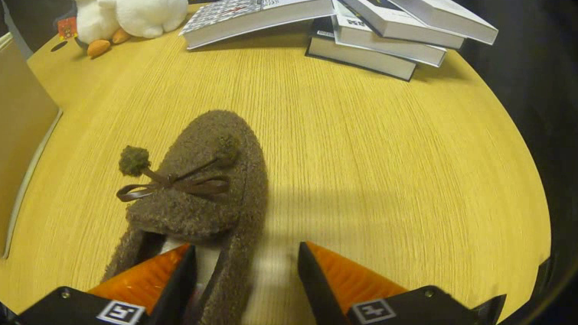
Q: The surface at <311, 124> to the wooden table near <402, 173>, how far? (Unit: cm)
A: It's about 11.5 cm.
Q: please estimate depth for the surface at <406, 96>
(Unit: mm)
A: It's 307 mm away.
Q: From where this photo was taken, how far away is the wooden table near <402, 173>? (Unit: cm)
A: Close to 24.4 cm.
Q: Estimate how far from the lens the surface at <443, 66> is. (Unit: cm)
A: Approximately 36.4 cm.
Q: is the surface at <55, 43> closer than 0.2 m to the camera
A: nope
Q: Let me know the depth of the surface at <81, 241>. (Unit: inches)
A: I'd say 6.9 in.
